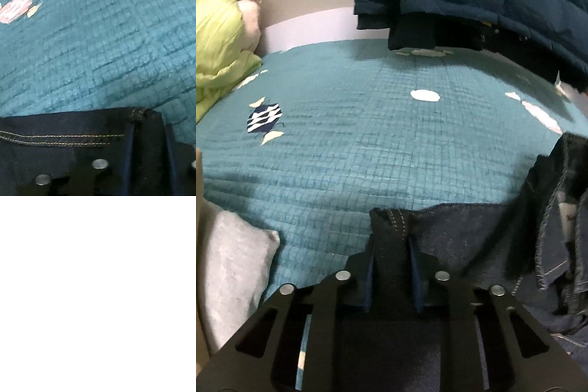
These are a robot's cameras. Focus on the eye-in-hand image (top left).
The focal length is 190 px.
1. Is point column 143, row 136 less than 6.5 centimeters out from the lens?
no
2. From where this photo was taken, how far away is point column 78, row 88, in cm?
~17.5 centimeters
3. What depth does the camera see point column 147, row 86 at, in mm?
~149 millimeters
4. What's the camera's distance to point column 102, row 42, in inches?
~7.3 inches
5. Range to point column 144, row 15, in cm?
~17.6 centimeters
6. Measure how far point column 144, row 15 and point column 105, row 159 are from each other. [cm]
~14.9 centimeters
